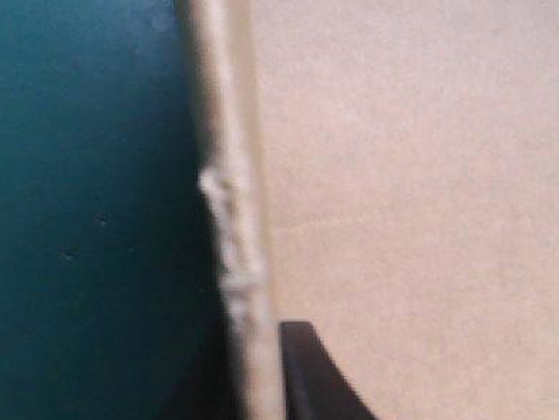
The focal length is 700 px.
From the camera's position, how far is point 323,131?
185mm

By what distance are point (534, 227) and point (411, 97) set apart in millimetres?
50

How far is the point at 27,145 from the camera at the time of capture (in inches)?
7.27

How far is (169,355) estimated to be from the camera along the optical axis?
0.649 feet

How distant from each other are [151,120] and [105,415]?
0.084 metres

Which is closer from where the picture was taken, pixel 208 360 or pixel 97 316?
pixel 208 360

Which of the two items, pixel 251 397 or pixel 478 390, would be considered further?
pixel 478 390

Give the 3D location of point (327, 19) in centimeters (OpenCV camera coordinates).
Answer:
(1.2, -4.9, 18.0)

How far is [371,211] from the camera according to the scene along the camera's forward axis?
0.191 metres

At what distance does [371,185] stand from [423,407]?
0.214 feet

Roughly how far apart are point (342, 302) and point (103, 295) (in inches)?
2.58

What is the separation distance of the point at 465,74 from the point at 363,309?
0.226 ft

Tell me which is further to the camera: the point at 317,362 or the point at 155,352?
the point at 155,352

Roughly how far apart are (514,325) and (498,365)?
0.012m

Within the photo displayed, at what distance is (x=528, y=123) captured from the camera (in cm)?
19.2

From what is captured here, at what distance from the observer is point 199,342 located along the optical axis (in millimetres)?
198

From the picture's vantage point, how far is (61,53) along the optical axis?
182 mm

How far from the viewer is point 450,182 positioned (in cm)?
19.2

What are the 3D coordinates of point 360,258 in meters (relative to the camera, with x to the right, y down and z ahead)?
(0.022, 0.013, 0.192)

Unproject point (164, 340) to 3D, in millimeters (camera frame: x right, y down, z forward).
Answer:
(-32, 37, 197)

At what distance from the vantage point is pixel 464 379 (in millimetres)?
202
